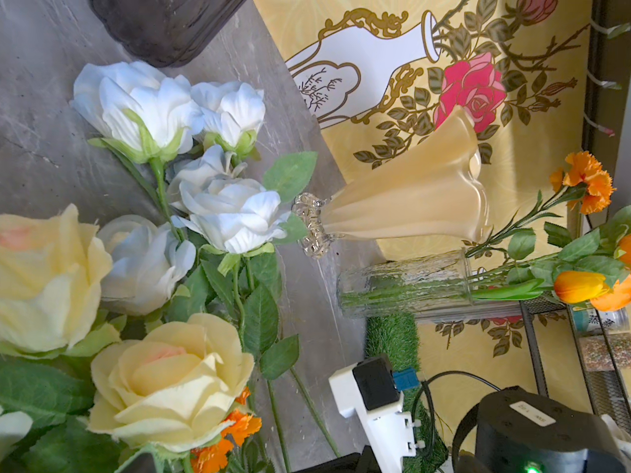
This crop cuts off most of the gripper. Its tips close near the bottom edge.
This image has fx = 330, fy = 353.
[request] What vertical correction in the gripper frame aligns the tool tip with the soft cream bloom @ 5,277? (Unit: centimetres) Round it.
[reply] 4 centimetres up
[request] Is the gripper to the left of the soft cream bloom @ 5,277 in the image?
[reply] no
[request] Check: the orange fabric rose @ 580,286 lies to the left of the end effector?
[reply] no
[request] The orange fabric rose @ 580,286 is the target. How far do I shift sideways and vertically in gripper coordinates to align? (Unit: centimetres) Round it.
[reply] 30 centimetres right; 7 centimetres down
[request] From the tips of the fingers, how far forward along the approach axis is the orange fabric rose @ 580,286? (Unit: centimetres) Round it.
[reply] about 25 centimetres
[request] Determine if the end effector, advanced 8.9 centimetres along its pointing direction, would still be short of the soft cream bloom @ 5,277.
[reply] no
